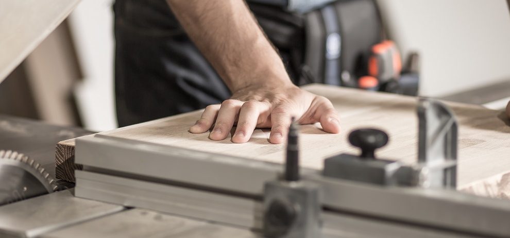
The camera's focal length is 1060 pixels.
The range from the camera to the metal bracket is one hundred four centimetres.
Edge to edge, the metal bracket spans four centimetres.
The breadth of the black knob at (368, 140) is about four centimetres.
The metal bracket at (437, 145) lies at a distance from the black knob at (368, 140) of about seven centimetres.
